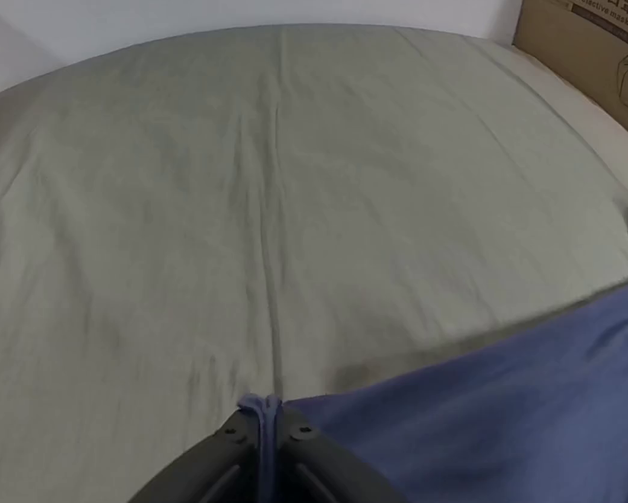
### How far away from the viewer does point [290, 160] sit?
30.8 cm

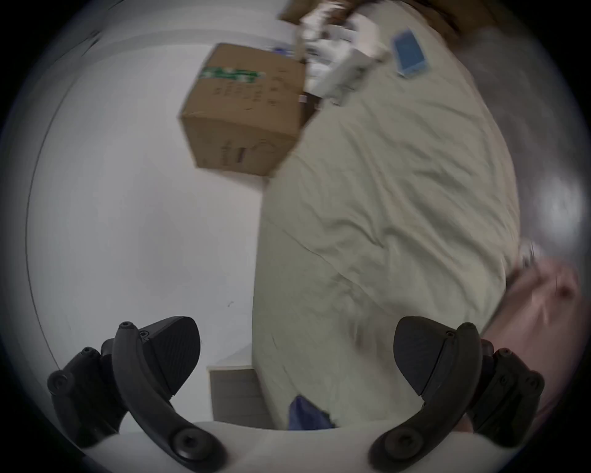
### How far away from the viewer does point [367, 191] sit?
29.6 cm

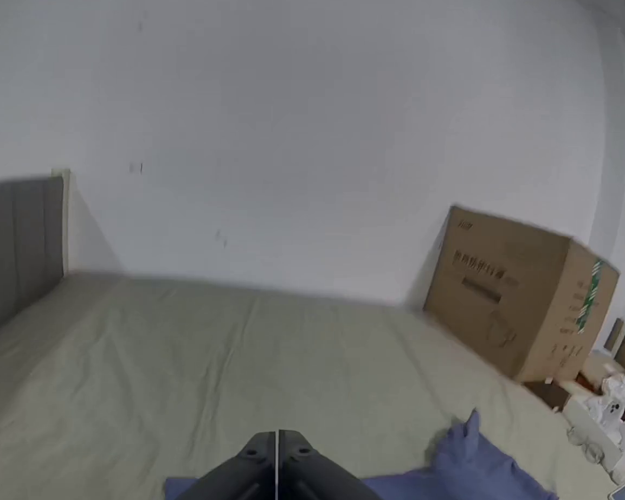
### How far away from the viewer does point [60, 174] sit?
80.8 cm

